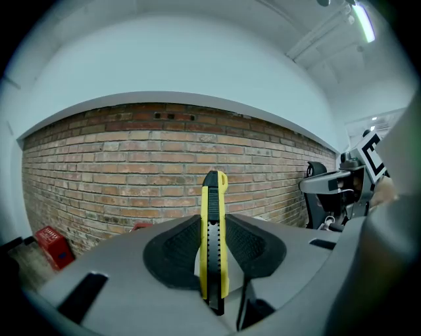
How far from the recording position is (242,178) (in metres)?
0.582

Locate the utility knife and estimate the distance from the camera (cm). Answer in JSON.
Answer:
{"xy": [214, 236], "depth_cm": 9.5}

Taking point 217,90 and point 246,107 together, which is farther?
point 246,107

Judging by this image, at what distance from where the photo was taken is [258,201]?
60.7 cm

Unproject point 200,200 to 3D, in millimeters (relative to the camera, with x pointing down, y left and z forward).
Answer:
(175, 53, 510)

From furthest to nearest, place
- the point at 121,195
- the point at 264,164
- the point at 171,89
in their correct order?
1. the point at 264,164
2. the point at 121,195
3. the point at 171,89

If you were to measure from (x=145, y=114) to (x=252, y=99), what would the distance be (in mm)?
586

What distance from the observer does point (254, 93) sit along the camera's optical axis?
45.4cm

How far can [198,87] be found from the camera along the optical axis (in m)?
0.375

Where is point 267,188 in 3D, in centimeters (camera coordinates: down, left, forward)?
(14.6, -38.8, 63.0)

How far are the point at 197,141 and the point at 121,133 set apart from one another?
41.8cm

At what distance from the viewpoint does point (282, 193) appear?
0.676m

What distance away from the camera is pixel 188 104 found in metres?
0.461

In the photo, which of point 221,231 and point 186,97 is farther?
point 186,97

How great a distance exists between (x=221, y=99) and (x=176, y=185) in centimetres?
47.7

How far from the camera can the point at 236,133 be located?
0.581 metres

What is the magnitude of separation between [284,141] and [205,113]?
0.665 meters

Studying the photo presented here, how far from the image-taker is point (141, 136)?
1.441 feet
